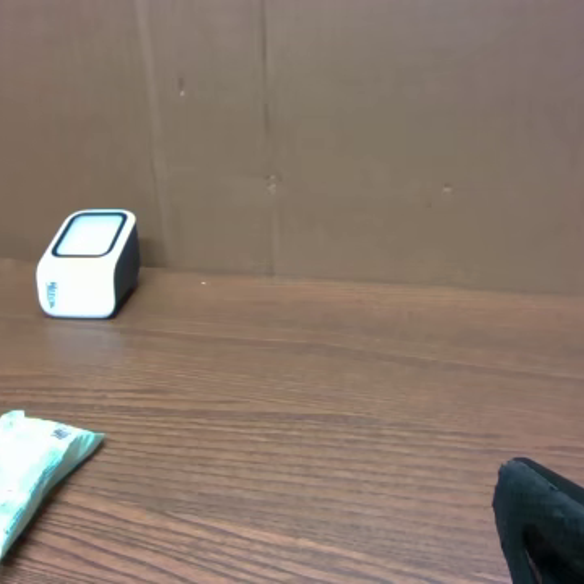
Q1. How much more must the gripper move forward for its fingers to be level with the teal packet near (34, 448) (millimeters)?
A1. approx. 199 millimeters

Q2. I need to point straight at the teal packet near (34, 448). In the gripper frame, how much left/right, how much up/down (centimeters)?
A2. left by 14.0 centimeters, down by 16.9 centimeters

